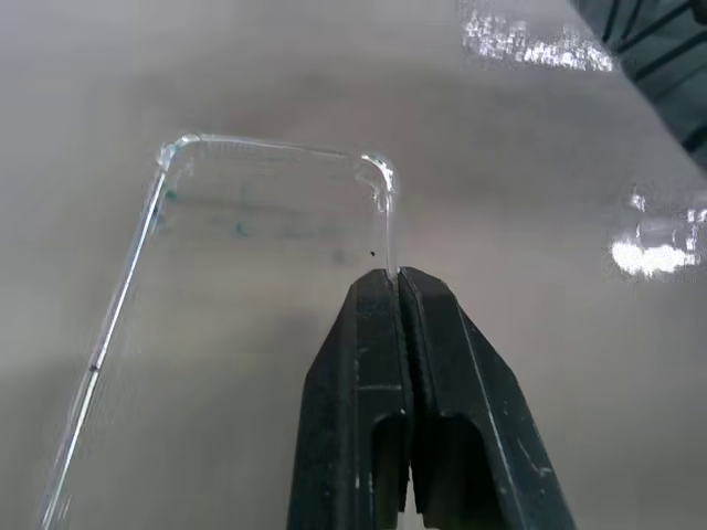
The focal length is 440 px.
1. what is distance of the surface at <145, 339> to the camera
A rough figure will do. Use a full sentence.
The distance between the camera and the surface at <145, 339> comes out to 105 millimeters.
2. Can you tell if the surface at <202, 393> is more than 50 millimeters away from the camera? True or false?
true
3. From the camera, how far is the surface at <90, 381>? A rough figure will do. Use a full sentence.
Judging by eye, the surface at <90, 381> is 98 millimeters from the camera.
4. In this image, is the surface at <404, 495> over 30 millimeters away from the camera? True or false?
true
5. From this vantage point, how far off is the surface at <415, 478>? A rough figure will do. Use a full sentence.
Looking through the camera, the surface at <415, 478> is about 64 millimeters away.
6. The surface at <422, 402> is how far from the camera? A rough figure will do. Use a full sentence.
The surface at <422, 402> lies at roughly 60 millimeters from the camera.
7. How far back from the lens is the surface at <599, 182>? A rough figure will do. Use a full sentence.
Relative to the camera, the surface at <599, 182> sits at a depth of 172 millimeters.
